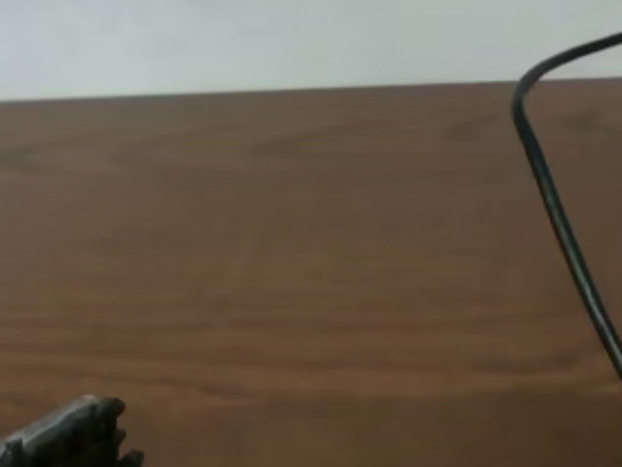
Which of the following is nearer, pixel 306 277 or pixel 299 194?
pixel 306 277

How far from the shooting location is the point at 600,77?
574 millimetres

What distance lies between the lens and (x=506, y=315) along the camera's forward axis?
0.36 metres

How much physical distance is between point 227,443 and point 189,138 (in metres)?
0.31

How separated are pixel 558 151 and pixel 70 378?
12.78 inches

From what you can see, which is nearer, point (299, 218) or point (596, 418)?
point (596, 418)

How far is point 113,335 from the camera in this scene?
0.40 meters

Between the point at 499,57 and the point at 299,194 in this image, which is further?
the point at 499,57

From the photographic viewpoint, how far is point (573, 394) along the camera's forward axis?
30.8 cm

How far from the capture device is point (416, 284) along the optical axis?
0.39m

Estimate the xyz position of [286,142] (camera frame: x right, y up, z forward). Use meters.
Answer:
(-0.015, 0.067, 0.551)

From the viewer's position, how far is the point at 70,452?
9.6cm

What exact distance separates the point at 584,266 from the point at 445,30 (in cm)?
27.8

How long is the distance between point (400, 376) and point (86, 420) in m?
0.25

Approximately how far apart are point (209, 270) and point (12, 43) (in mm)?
343

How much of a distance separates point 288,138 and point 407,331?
23.9cm

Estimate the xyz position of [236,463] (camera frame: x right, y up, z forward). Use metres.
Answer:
(-0.028, -0.093, 0.313)

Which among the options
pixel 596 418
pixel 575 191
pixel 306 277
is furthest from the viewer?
pixel 575 191

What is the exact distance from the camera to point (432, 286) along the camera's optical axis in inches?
15.18

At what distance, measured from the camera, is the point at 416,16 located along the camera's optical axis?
579 millimetres

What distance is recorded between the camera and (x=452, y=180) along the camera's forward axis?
470 millimetres

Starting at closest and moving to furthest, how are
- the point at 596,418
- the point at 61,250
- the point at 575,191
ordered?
the point at 596,418 < the point at 575,191 < the point at 61,250

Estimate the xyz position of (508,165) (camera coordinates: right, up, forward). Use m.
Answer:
(0.133, 0.046, 0.476)
